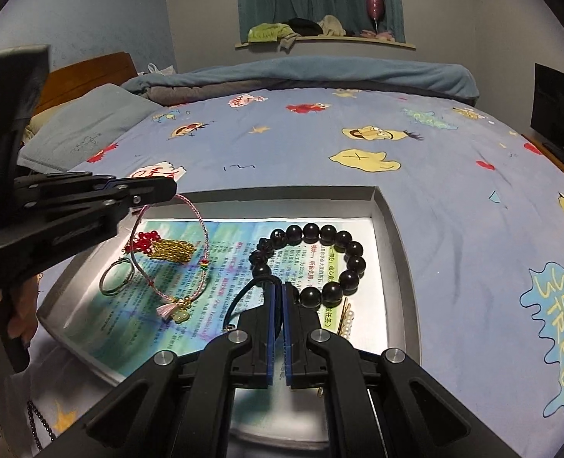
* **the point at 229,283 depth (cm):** 18.1
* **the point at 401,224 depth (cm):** 20.2
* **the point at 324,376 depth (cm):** 6.5
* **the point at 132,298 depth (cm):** 17.6
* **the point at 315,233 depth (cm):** 20.0
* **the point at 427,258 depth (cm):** 16.8
